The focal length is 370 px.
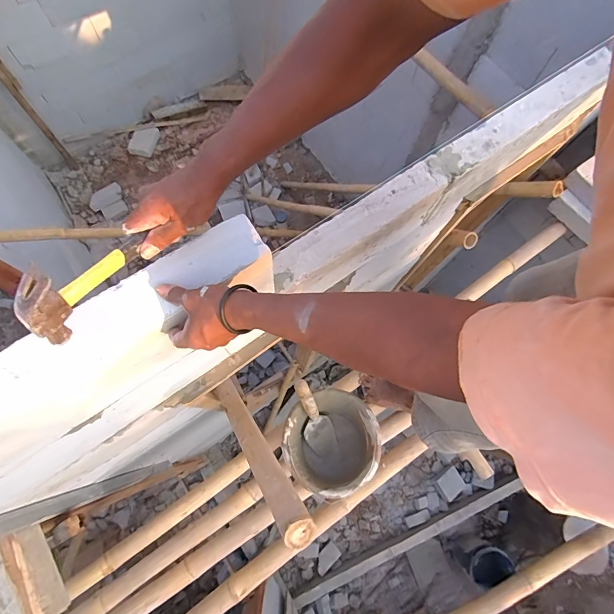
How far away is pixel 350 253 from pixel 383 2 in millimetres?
490

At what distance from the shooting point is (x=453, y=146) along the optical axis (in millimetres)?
868

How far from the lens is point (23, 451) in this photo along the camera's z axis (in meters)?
0.568

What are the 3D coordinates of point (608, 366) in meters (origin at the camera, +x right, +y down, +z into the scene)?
(0.133, 0.026, 0.165)

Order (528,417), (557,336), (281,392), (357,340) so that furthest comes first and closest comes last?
(281,392) → (357,340) → (528,417) → (557,336)

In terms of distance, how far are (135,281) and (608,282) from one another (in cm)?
49.3

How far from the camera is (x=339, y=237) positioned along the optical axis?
0.764m

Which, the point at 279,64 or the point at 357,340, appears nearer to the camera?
the point at 357,340

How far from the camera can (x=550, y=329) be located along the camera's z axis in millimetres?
200

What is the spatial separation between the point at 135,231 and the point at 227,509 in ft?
3.112

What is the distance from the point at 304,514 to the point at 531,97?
1099 millimetres

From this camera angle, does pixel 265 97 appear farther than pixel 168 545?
No

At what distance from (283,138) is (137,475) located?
1.589 meters

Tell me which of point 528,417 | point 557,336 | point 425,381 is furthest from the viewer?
point 425,381

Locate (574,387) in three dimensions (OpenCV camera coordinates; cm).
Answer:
(12.8, 3.9, 18.0)

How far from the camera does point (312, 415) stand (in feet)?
3.379

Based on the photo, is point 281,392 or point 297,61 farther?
point 281,392

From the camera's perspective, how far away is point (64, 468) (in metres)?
0.797

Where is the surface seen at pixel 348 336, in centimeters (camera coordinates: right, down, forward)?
(3.7, 2.7, 33.9)

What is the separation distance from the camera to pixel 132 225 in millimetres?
432

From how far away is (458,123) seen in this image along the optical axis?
2331mm

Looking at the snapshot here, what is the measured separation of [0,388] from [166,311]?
21.0 cm

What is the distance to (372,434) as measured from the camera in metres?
0.989
